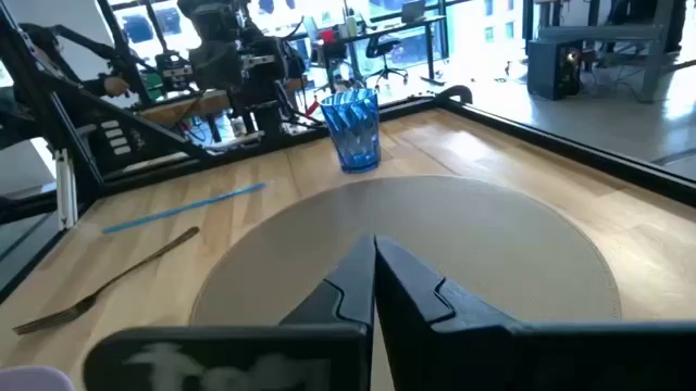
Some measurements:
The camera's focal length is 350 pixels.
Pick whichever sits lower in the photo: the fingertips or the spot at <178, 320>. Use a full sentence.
In the photo, the spot at <178, 320> appears lower than the fingertips.

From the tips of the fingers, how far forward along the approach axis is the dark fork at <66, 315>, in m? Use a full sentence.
Projected onto the approach axis, the distance from the fingertips to the dark fork at <66, 315> comes to 0.201 m.

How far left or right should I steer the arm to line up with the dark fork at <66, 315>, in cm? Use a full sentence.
The lateral offset of the dark fork at <66, 315> from the gripper fingertips is 30.5 cm left.

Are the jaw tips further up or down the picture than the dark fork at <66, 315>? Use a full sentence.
The jaw tips are further up in the picture.

